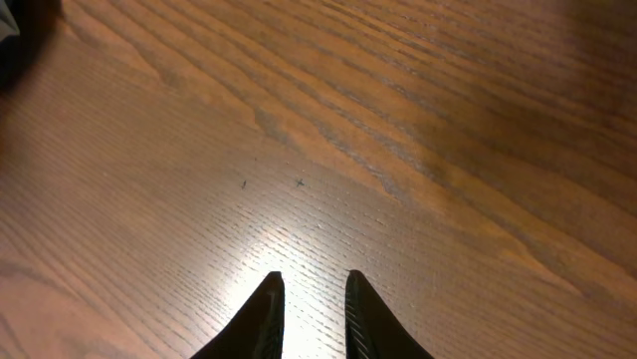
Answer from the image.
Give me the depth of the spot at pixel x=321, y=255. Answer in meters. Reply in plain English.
The spot at pixel x=321, y=255 sits 0.203 m from the camera.

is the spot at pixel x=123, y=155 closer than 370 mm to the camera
Yep.

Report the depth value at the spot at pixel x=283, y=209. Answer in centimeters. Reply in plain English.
The z-distance from the camera to the spot at pixel x=283, y=209 is 20.9 cm.

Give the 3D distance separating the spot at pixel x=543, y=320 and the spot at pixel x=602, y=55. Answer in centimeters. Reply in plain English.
The spot at pixel x=543, y=320 and the spot at pixel x=602, y=55 sit about 14.3 cm from each other.

